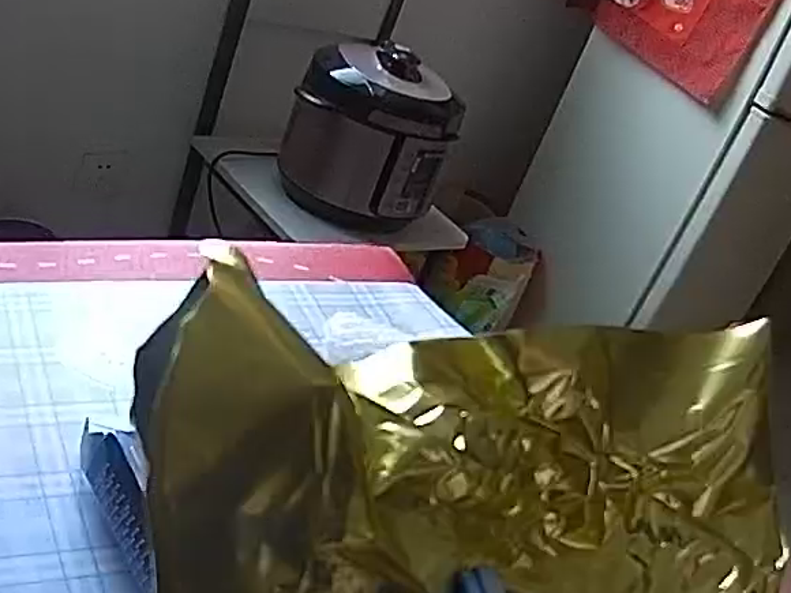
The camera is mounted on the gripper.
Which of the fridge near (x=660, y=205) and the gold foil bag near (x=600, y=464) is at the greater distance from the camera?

the fridge

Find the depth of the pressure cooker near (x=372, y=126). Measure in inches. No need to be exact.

49 inches

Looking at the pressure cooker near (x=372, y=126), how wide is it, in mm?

256 millimeters

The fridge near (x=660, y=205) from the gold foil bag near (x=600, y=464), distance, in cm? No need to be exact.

165 centimeters

